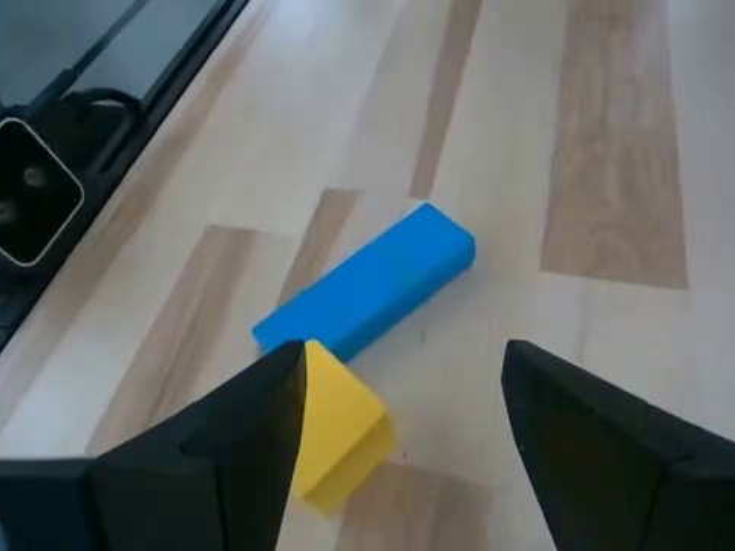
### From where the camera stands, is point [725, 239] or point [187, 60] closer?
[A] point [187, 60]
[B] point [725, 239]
[B]

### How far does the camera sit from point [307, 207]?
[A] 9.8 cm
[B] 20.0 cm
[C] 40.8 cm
[B]

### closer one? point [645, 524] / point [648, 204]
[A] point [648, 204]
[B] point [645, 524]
[B]

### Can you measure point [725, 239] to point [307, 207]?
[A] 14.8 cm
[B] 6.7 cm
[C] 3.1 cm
[A]

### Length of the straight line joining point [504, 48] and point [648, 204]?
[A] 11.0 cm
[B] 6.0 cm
[A]

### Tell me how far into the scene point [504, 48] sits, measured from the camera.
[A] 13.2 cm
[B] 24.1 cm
[B]

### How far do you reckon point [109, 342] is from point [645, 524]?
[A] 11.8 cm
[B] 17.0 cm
[B]

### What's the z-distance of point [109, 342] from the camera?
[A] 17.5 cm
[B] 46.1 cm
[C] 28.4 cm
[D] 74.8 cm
[A]

